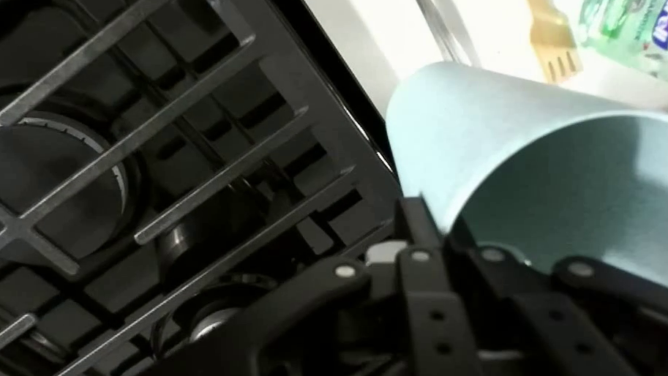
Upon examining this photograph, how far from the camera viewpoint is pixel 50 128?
334mm

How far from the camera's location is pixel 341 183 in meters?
0.343

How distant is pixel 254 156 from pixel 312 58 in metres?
0.073

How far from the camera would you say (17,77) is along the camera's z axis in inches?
12.71

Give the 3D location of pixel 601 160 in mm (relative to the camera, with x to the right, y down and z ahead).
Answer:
(95, -10, 191)

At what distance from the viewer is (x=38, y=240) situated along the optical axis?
0.333 metres

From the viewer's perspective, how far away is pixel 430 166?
0.173 meters

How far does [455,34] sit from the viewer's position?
34.7 cm

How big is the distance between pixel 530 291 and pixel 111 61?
0.302 m

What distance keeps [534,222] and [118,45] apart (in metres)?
0.260

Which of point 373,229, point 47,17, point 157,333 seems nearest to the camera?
point 47,17

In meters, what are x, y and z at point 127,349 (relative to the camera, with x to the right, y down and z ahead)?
(-0.174, 0.136, 0.456)

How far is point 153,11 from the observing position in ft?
0.901

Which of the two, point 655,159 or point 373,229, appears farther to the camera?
point 373,229

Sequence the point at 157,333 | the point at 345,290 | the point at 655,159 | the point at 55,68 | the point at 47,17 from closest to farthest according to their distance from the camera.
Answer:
the point at 345,290 → the point at 655,159 → the point at 55,68 → the point at 47,17 → the point at 157,333

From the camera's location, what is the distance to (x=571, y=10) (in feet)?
1.167

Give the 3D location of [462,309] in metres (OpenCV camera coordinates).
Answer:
(0.024, 0.023, 0.100)

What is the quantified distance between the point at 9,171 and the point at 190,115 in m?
0.117

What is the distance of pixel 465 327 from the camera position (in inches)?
3.76

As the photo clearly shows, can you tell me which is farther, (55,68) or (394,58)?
(394,58)

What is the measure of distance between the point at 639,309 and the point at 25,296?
425mm

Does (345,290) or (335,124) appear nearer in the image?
(345,290)

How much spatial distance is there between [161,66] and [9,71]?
0.291 feet
